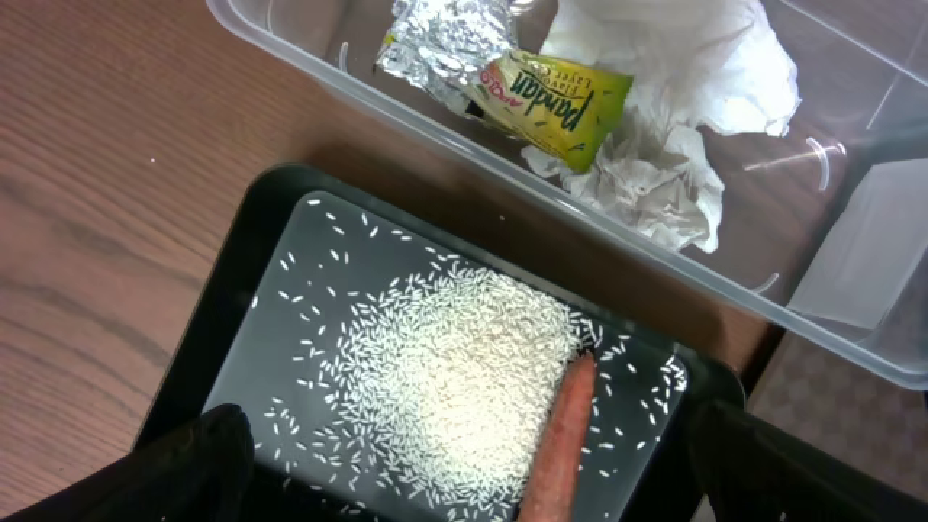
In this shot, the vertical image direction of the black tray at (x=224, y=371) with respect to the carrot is up.
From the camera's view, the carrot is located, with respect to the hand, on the right.
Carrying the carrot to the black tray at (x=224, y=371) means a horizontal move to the left in the frame.
